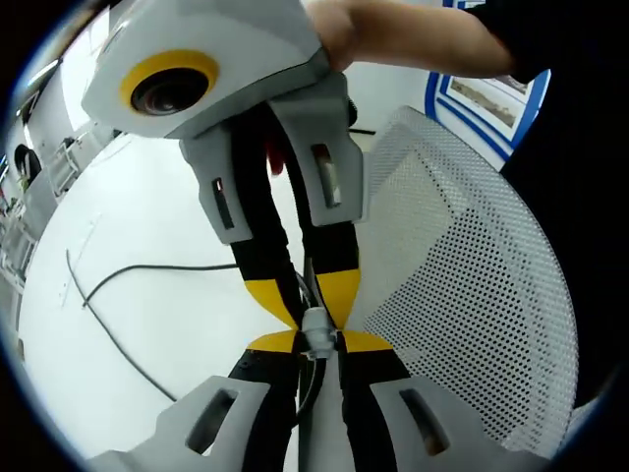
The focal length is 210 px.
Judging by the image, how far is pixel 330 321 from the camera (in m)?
0.115

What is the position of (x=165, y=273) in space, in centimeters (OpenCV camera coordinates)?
(-24.5, 5.9, 26.5)

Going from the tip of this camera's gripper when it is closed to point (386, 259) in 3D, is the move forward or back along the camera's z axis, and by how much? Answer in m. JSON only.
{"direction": "forward", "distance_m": 0.089}

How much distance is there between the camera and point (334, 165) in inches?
2.93

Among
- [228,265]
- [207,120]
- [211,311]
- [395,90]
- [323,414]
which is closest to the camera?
[207,120]

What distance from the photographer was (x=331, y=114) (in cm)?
6.7

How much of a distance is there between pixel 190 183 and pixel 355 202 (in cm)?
45.5

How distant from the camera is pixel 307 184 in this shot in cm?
8.0

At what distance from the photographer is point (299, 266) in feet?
0.982

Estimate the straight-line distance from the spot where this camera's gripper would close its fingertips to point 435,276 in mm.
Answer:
104

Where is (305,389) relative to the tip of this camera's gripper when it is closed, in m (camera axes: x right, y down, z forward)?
(-0.019, 0.124, 0.085)

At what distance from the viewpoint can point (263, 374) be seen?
6.2 cm

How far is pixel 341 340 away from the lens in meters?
0.099

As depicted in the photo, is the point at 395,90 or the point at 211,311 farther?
the point at 395,90

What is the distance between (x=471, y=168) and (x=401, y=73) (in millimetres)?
1977

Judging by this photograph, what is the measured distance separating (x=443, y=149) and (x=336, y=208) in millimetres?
138

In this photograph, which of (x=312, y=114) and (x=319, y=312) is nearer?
(x=312, y=114)

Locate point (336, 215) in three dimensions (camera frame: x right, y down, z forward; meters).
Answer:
(0.007, -0.008, 0.082)

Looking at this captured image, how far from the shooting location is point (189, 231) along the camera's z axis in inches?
12.57

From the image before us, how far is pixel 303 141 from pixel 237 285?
24.9 centimetres

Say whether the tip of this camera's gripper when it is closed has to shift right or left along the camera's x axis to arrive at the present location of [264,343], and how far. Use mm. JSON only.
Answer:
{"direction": "left", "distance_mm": 28}

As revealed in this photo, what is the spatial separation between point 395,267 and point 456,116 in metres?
1.832

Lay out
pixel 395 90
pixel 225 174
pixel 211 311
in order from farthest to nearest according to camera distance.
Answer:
pixel 395 90 > pixel 211 311 > pixel 225 174

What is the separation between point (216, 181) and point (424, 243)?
0.540 ft

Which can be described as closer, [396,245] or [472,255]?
[472,255]

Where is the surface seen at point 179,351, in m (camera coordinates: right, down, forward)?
(-0.185, 0.153, 0.201)

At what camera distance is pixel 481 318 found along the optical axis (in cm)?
10.7
